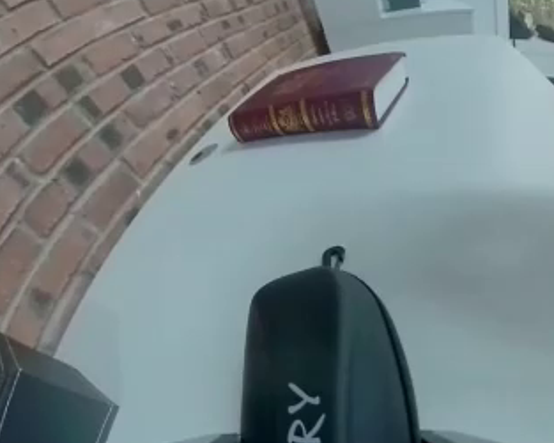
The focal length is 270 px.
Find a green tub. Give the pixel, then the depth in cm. No green tub in view, so I can't say.
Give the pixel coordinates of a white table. (519, 287)
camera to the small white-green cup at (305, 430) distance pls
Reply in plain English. No small white-green cup in view, so I can't say.
